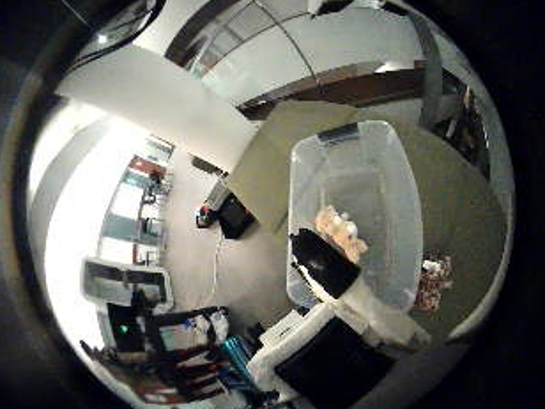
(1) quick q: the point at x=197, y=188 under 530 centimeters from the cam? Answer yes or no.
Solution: yes
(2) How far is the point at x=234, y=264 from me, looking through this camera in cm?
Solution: 132.2 centimeters
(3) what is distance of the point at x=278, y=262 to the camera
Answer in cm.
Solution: 104.6 centimeters
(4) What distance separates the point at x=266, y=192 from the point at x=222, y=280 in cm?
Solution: 129.8 centimeters
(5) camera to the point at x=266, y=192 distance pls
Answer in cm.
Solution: 68.8 centimeters
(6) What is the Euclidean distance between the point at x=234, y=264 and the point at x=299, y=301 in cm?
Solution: 121.9 centimeters
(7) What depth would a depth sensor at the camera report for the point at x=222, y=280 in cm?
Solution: 136.9 centimeters
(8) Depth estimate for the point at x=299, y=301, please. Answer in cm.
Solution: 27.4 centimeters
